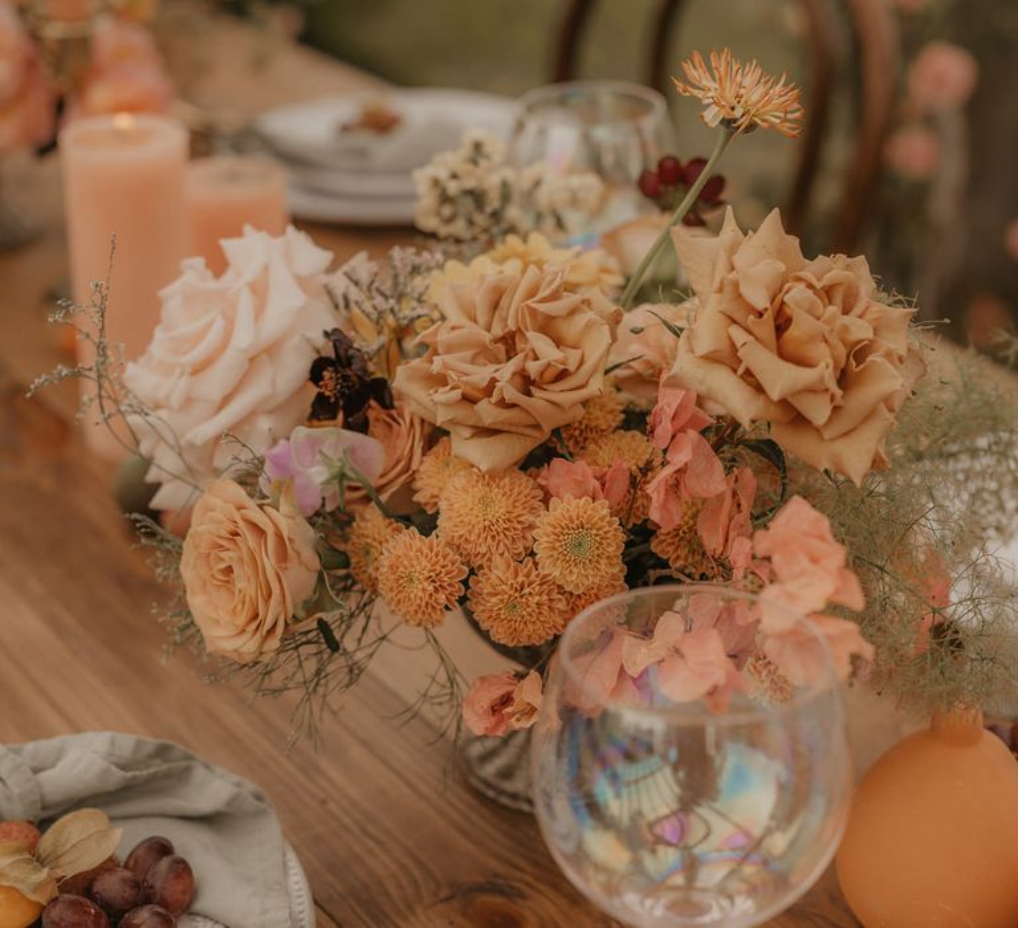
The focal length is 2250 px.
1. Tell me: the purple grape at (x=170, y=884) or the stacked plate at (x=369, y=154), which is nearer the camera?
Closer: the purple grape
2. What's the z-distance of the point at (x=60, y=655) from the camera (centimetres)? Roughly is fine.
I'd estimate 113 centimetres.
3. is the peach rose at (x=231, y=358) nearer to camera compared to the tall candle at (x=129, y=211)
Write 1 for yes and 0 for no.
1
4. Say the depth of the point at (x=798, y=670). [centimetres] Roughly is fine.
It's about 80 centimetres away.
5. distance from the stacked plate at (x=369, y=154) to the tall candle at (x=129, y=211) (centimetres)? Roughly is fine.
That's roughly 31 centimetres.
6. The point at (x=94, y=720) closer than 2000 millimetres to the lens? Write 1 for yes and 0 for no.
1
